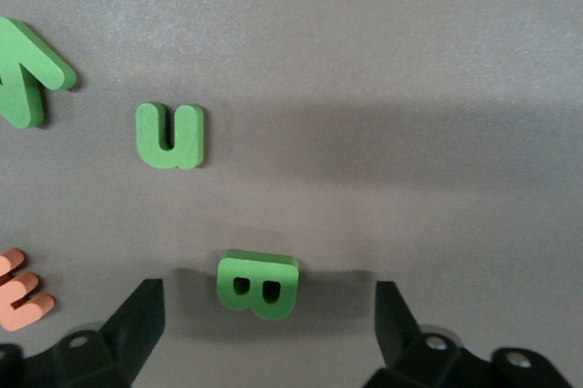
The vertical component of the green zigzag letter at pixel (21, 85)'s offset from the gripper axis, in the wrist image, is 91mm up.
Relative to the end effector, the green zigzag letter at pixel (21, 85) falls on the left.
